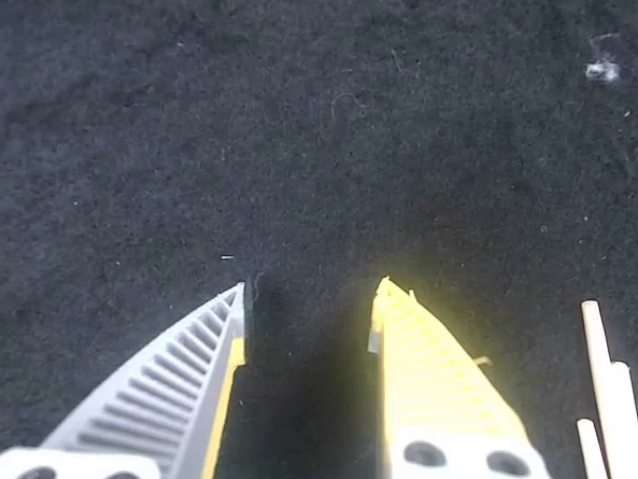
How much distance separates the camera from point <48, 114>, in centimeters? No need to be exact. 11 centimeters
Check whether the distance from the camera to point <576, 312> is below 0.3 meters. yes
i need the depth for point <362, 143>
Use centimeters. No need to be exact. 13 centimeters
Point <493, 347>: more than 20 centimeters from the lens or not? no
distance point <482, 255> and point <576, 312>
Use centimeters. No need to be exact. 4 centimeters
